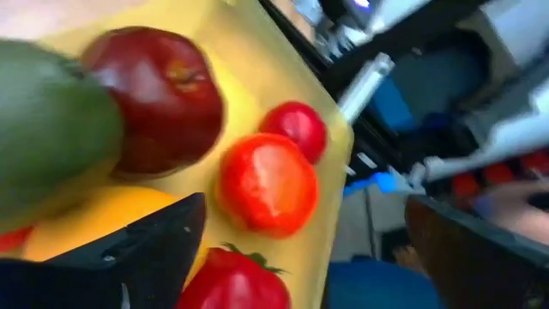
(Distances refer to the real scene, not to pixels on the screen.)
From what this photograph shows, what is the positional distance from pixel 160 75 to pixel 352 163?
449 mm

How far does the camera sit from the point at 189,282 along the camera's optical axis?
0.122m

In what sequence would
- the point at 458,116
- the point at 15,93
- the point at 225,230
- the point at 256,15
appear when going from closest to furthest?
the point at 15,93 < the point at 225,230 < the point at 256,15 < the point at 458,116

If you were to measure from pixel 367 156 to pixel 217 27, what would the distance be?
0.354m

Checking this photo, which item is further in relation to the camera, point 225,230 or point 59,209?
point 225,230

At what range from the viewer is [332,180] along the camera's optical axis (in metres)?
0.233

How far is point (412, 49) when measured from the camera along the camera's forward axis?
344 mm

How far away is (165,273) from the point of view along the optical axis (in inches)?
3.02

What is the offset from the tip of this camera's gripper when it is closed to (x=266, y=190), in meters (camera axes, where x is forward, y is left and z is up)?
(0.063, 0.017, -0.001)

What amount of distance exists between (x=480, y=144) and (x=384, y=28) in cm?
26.9

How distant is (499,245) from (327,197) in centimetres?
15.5

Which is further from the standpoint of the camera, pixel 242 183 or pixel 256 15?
pixel 256 15

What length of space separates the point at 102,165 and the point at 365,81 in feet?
1.094

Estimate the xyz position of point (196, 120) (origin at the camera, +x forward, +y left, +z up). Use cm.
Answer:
(12.9, 3.7, 1.7)

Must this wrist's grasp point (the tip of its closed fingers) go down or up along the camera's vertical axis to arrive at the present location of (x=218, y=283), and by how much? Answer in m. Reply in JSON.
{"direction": "down", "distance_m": 0.038}

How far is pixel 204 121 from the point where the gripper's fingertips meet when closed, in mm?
62

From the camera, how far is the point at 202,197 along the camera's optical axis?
0.103m

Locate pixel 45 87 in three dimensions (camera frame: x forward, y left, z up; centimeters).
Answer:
(7.1, 6.0, 1.8)

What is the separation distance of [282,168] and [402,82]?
0.739m

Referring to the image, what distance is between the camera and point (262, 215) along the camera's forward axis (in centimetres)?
17.0

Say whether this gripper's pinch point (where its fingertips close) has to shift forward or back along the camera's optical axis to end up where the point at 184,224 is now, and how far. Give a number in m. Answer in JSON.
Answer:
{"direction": "back", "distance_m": 0.023}

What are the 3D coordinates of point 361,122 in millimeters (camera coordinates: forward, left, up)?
(463, -141, 58)

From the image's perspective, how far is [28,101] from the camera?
0.069 meters

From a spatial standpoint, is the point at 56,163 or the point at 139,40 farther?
the point at 139,40

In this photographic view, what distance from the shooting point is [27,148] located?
0.071 m

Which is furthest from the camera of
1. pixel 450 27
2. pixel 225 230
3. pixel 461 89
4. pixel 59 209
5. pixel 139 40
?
pixel 461 89

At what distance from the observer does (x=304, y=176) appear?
0.191 m
